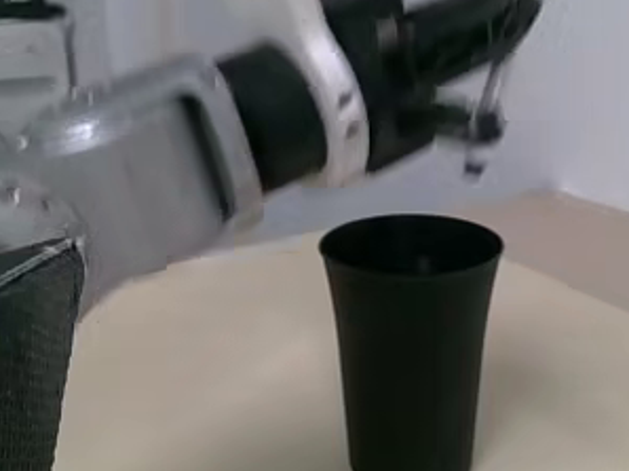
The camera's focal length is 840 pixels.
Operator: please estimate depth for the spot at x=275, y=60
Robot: 0.266 metres
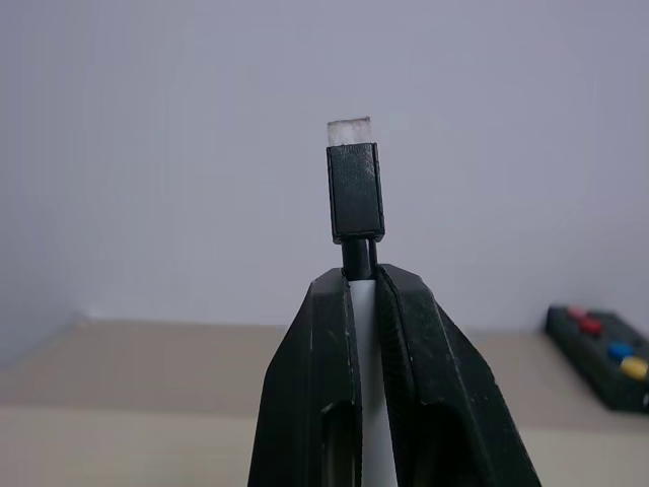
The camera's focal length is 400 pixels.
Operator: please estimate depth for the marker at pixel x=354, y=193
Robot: 0.100 metres
